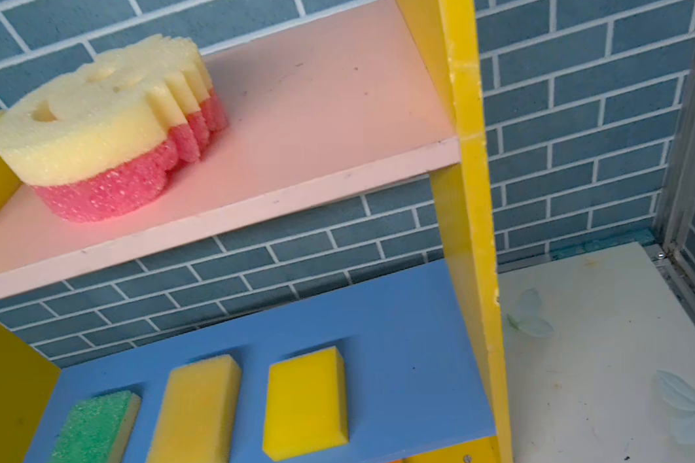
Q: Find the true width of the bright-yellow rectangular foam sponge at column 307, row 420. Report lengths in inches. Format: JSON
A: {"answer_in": 3.0}
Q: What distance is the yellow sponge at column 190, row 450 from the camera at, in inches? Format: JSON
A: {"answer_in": 15.7}
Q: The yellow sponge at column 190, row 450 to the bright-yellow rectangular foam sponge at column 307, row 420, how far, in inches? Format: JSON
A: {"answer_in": 4.4}
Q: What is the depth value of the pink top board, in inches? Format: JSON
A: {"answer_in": 8.7}
